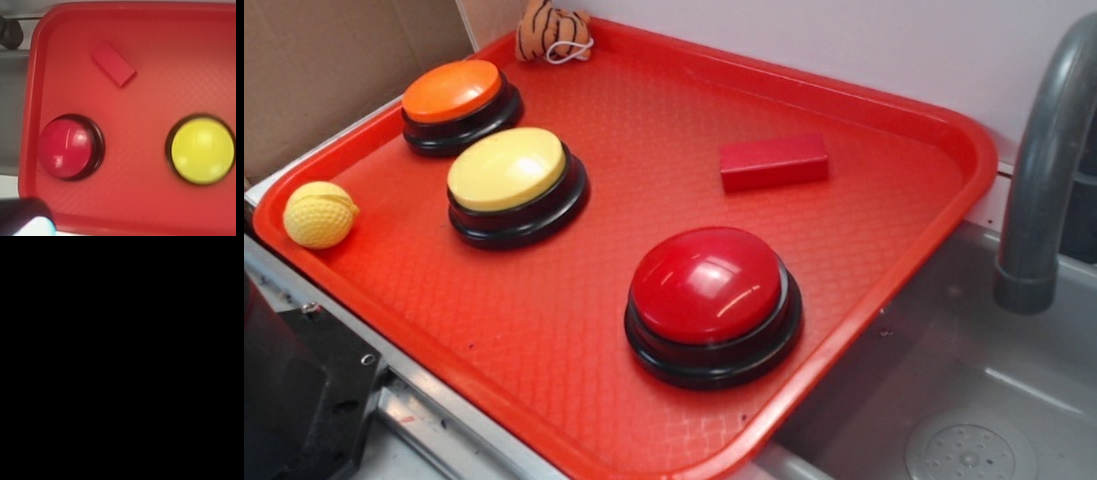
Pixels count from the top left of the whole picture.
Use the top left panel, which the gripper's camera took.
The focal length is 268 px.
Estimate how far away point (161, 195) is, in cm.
33.2
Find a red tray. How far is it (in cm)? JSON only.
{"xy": [157, 203], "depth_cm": 33.2}
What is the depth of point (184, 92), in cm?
33.9
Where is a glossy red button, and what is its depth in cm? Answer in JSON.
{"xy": [69, 145], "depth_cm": 31.6}
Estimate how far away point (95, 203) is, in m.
0.340
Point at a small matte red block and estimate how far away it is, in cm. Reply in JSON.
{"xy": [114, 65], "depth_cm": 33.9}
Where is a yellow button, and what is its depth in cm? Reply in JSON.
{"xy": [202, 149], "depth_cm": 30.3}
